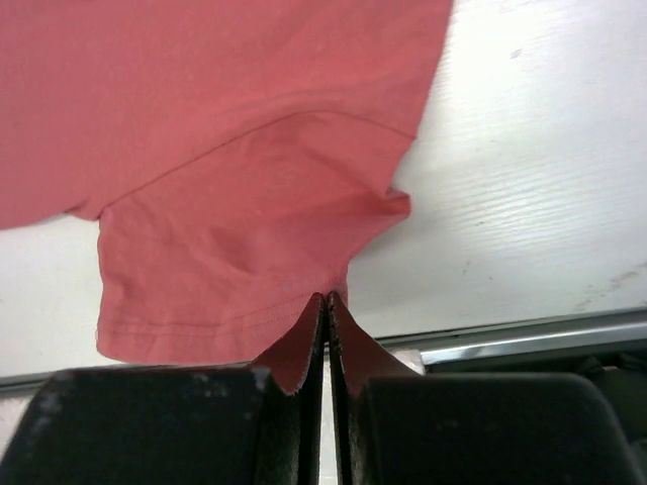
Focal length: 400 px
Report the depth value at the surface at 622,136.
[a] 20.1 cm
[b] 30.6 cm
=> [a]
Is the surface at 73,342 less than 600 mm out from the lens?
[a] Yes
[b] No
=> [a]
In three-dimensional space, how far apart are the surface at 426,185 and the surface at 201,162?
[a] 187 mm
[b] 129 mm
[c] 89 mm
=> [b]
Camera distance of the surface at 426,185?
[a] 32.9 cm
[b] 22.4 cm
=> [b]
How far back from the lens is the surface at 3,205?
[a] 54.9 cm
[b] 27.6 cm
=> [b]
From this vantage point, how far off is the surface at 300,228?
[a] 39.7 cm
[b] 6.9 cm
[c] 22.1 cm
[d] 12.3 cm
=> [c]
